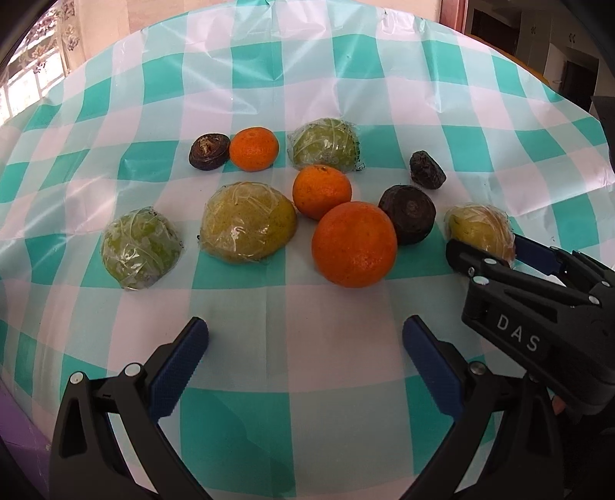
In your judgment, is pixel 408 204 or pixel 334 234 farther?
pixel 408 204

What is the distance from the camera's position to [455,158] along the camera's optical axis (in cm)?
19.9

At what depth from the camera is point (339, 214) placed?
112 mm

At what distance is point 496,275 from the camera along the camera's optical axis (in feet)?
0.280

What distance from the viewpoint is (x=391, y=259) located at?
0.366 ft

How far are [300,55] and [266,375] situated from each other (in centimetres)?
28.0

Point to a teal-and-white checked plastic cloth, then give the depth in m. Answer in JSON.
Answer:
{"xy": [269, 404], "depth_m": 0.094}

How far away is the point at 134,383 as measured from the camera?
53 millimetres

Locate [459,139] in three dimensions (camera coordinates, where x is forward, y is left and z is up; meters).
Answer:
(0.198, -0.166, 0.124)

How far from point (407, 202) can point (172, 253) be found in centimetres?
15.3

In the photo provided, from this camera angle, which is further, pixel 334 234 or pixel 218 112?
pixel 218 112

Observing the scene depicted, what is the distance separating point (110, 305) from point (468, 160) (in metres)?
0.345

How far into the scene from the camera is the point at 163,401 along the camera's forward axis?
58 mm

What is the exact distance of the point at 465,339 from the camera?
11.0 cm

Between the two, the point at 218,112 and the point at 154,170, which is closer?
the point at 154,170

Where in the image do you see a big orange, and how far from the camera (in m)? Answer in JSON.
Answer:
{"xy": [354, 244], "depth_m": 0.105}

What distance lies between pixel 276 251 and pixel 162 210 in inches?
4.25

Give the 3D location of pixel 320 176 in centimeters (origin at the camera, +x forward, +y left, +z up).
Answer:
(13.9, -0.8, 4.7)

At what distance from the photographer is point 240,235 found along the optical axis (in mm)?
129
